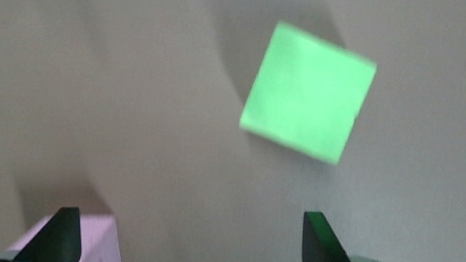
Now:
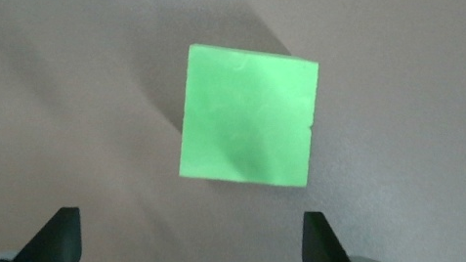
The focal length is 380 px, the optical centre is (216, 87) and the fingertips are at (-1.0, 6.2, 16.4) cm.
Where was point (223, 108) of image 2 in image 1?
[289, 83]
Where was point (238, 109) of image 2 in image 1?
[300, 87]
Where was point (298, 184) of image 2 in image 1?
[331, 161]
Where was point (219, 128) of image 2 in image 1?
[280, 97]
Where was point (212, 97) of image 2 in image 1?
[282, 71]
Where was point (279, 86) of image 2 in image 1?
[339, 77]
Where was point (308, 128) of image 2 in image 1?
[353, 116]
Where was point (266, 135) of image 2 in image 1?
[317, 112]
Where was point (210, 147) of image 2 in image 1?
[270, 109]
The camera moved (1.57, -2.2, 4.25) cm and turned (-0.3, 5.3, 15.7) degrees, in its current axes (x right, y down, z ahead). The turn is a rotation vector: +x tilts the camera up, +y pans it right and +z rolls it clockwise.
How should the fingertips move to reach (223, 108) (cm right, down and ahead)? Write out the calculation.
Same point in image 1: (289, 83)
Lens distortion: small
Without the rotation = (289, 83) rotated by (0.3, -5.3, -15.7) degrees = (250, 66)
Disparity in y = 66 − 108 = -42 px
Pixels from centre = 66 − 87 = -21 px
Depth = (focal length × move down − pixels from centre × move ahead) / disparity = (380 × (-2.2) − (-21) × 4.25) / (-42) = (-836 − (-89.25)) / (-42) = -746.75 / (-42) = 17.8 cm
Right of the camera = (x − centre x) × depth / focal length = (223 − 216) × 17.8 / 380 = 0.3 cm
Down from the camera = (y − centre y) × depth / focal length = (108 − 87) × 17.8 / 380 = 1.0 cm
Offset = (right, down, depth) − fingertips = (0.3, 1.0, 17.8) − (-1.0, 6.2, 16.4) = (1.3, -5.2, 1.4) cm
Between the fingers? no
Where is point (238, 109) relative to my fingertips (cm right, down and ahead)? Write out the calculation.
Same point in image 1: (300, 87)
Lens distortion: small
Without the rotation = (300, 87) rotated by (0.3, -5.3, -15.7) degrees = (261, 67)
Disparity in y = 67 − 109 = -42 px
Pixels from centre = 67 − 87 = -20 px
Depth = (focal length × move down − pixels from centre × move ahead) / disparity = (380 × (-2.2) − (-20) × 4.25) / (-42) = (-836 − (-85)) / (-42) = -751 / (-42) = 17.9 cm
Right of the camera = (x − centre x) × depth / focal length = (238 − 216) × 17.9 / 380 = 1.0 cm
Down from the camera = (y − centre y) × depth / focal length = (109 − 87) × 17.9 / 380 = 1.0 cm
Offset = (right, down, depth) − fingertips = (1.0, 1.0, 17.9) − (-1.0, 6.2, 16.4) = (2.0, -5.2, 1.5) cm
Between the fingers? no
